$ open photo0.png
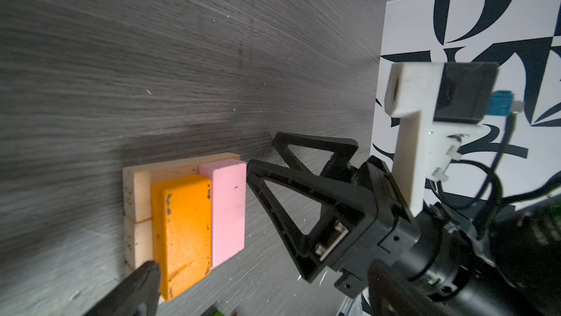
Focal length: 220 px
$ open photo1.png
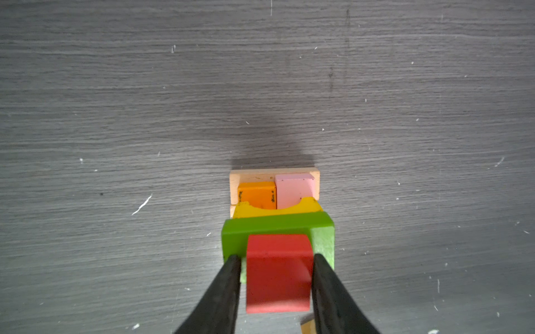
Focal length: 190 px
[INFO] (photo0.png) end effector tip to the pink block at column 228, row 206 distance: 5.2 cm.
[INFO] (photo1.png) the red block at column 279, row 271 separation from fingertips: 1.3 cm.
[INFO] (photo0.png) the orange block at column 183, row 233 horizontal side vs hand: Left.
